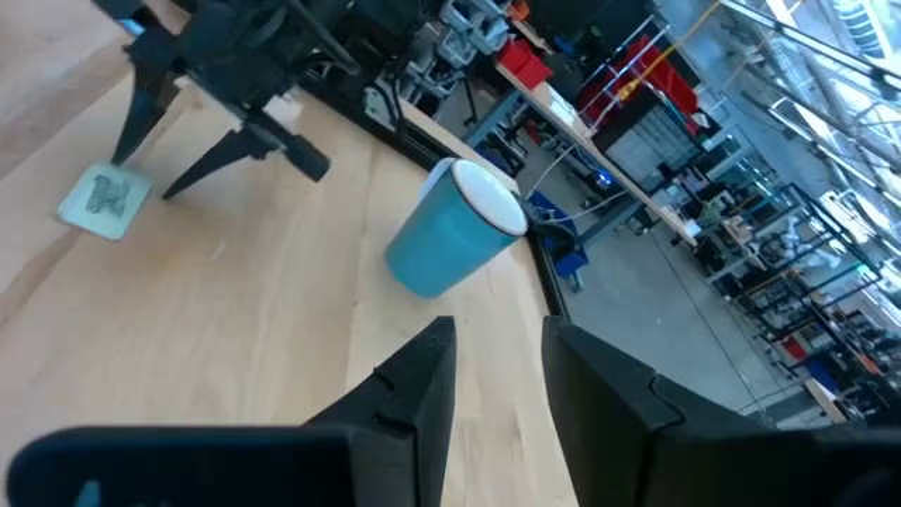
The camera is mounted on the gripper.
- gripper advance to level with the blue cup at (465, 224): 0.281 m
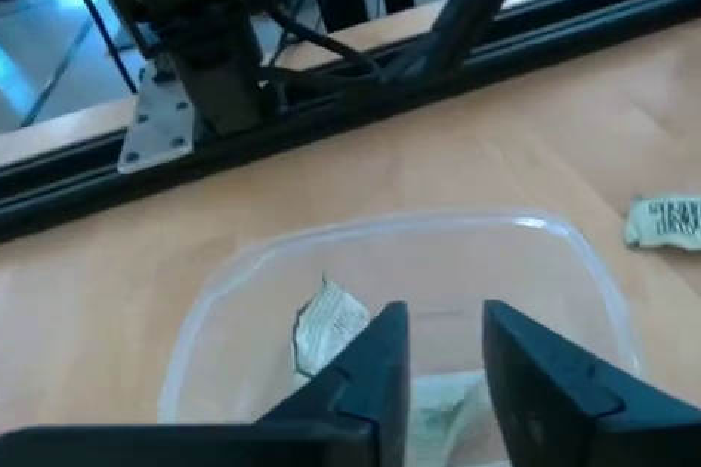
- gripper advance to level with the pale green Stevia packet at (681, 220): 0.105 m
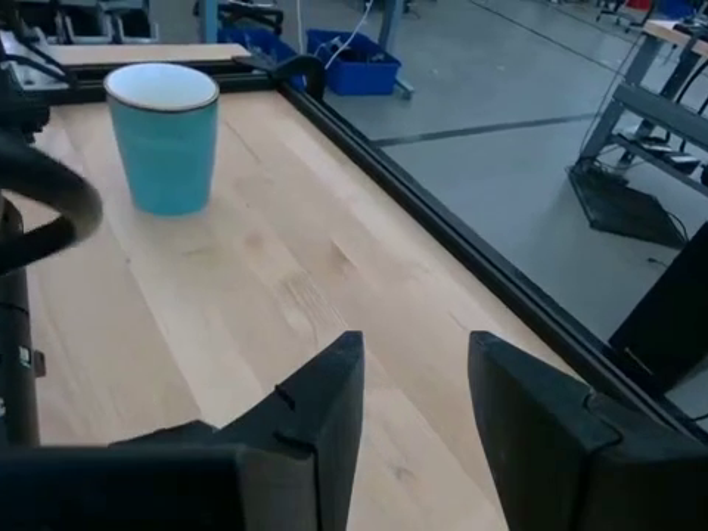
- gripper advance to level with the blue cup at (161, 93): 0.330 m
